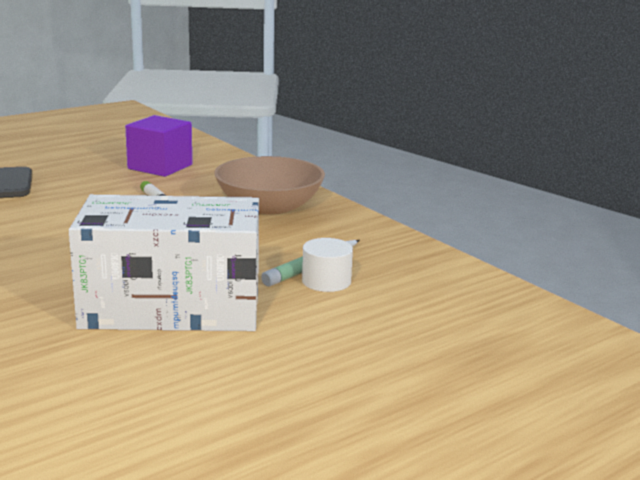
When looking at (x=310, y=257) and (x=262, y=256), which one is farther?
(x=262, y=256)

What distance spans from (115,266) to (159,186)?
301 mm

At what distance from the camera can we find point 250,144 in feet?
11.588

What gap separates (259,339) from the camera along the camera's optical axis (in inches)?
23.42

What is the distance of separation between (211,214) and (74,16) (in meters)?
3.482

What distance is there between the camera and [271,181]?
0.863 meters

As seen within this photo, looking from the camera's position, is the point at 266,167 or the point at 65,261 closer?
the point at 65,261

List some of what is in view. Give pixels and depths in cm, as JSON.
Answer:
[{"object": "bowl", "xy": [270, 179], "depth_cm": 86.4}, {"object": "cylinder", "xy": [327, 264], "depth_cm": 65.7}]

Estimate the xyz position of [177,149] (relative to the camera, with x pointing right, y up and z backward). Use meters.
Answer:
(-0.146, 0.093, -0.908)

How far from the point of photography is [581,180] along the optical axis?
9.866 feet

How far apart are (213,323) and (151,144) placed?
344 mm

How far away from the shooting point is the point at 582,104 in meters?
2.933

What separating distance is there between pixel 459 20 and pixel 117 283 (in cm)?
279.7

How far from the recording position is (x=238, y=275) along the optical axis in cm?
58.8

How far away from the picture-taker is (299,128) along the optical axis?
12.396 feet

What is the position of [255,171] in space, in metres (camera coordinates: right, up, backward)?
(-0.063, 0.067, -0.863)

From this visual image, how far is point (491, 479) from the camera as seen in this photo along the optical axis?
1.523 ft
